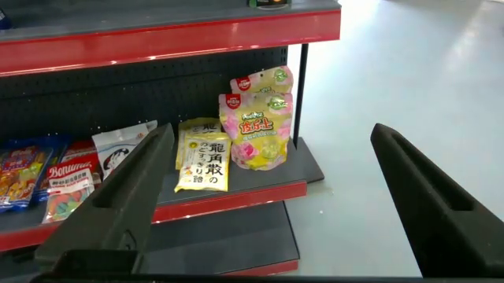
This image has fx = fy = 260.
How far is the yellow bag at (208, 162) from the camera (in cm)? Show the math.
Physical span ≈ 12.0 cm
Edge pixels: (182, 161), (228, 164)
Span in pixels = √((228 - 182)² + (164 - 161)²) = 46 px
Depth = focal length · physical span / span in pixels = 260 · 12.0 / 46 = 67.8 cm
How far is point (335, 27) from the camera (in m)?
0.36
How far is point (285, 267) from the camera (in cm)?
94.6
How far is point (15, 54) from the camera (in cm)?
31.4
